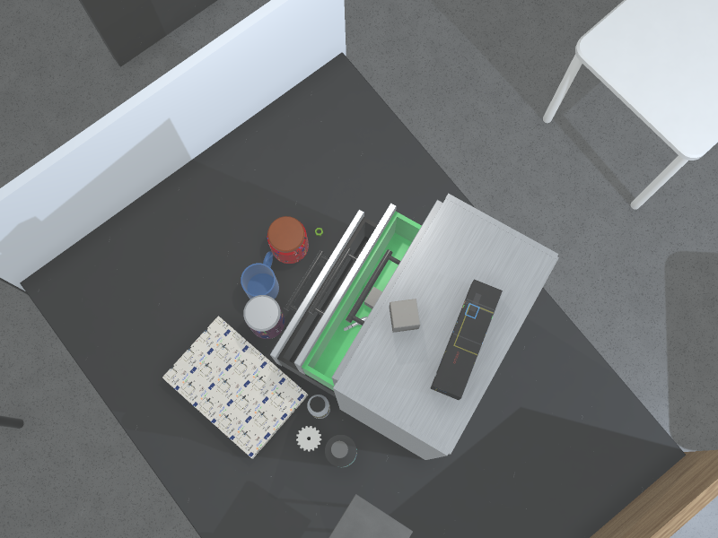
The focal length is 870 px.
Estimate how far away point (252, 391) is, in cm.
177.5
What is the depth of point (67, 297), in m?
1.847
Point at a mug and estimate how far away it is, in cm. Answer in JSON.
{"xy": [260, 279], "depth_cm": 185.1}
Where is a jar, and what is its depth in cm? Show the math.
Location: (287, 239)
Edge pixels: (280, 217), (295, 262)
Span in pixels = sqrt((295 - 280)**2 + (262 - 217)**2) = 47 px
Real span ~ 10.3 cm
Distance = focal length * real span / span in pixels = 870 * 10.3 / 47 = 190.7 cm
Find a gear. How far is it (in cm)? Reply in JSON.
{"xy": [306, 435], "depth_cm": 176.4}
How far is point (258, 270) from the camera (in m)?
1.825
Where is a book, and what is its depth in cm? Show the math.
Location: (235, 386)
Edge pixels: (189, 347), (279, 426)
Span in pixels = sqrt((279 - 189)**2 + (426 - 347)**2) = 120 px
Real span ~ 24.8 cm
Distance = focal length * real span / span in pixels = 870 * 24.8 / 120 = 179.8 cm
